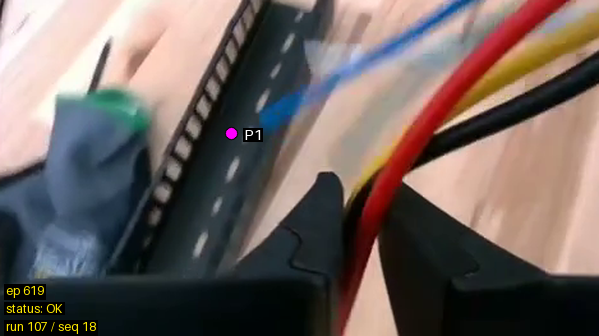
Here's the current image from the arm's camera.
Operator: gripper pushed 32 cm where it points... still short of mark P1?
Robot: No.
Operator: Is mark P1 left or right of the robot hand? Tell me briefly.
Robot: Left.
